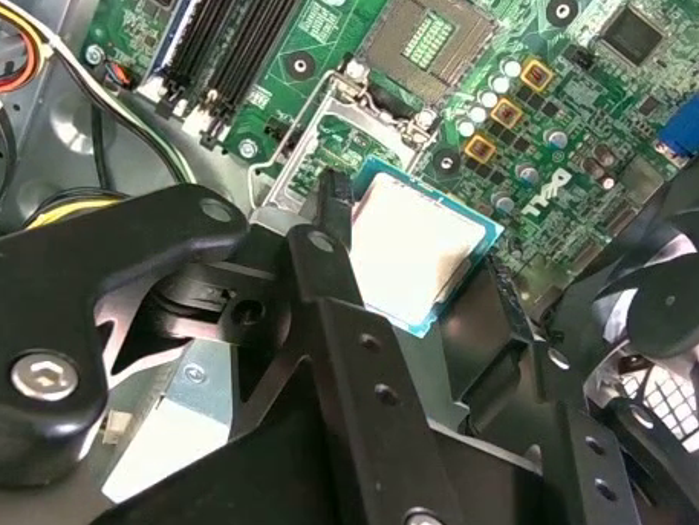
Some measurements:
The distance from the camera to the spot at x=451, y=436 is 8.9 cm.
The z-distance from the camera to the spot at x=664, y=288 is 19.1 cm.
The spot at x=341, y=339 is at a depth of 8.6 cm.
